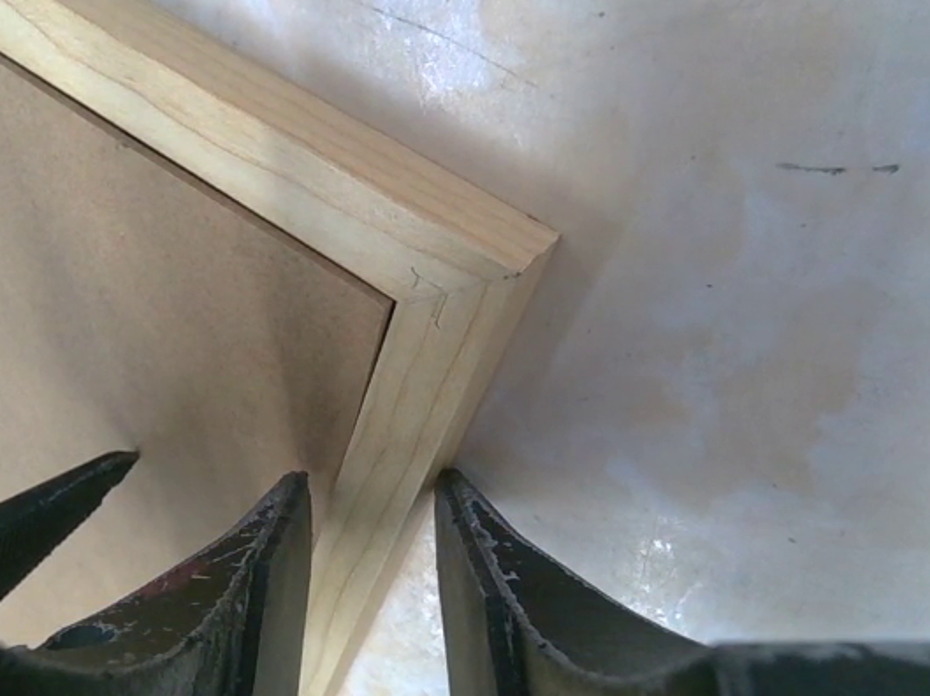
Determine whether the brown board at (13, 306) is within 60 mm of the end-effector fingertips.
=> No
